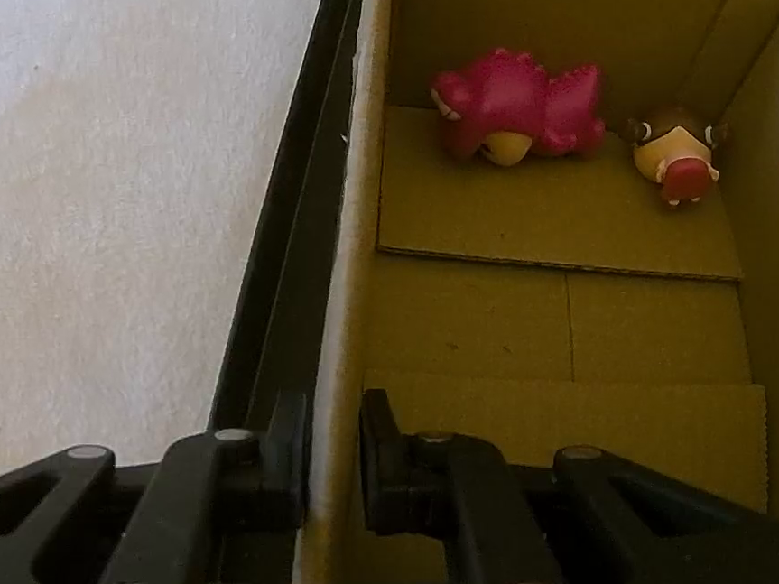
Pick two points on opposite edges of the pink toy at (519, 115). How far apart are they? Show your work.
Physical span ~ 3.5 cm
Edges: (510, 51), (525, 153)
Span in the image = sqrt((525 - 510)**2 + (153 - 51)**2) = 103 px
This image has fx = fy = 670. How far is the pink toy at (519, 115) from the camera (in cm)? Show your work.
Depth = focal length * physical span / span in the image = 670 * 3.5 / 103 = 22.8 cm
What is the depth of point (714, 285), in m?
0.212
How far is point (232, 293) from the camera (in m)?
0.223
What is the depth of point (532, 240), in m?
0.219
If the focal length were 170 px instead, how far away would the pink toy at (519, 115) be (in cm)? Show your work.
Depth = focal length * physical span / span in the image = 170 * 3.5 / 103 = 5.8 cm
